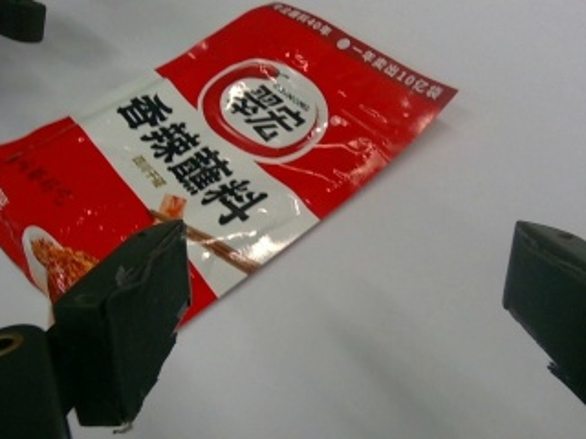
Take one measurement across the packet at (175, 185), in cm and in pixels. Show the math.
True size ≈ 22.2 cm
Opposite edges: (17, 263), (412, 71)
Size in pixels = √((412 - 17)² + (263 - 71)²) = 439 px
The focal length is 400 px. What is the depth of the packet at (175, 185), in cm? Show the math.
Distance = focal length × true size / size in pixels = 400 × 22.2 / 439 = 20.2 cm
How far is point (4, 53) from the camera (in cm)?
27.6
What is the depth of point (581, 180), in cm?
20.0
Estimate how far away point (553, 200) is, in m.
0.195
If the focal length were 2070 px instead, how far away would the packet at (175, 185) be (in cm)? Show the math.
Distance = focal length × true size / size in pixels = 2070 × 22.2 / 439 = 104.7 cm
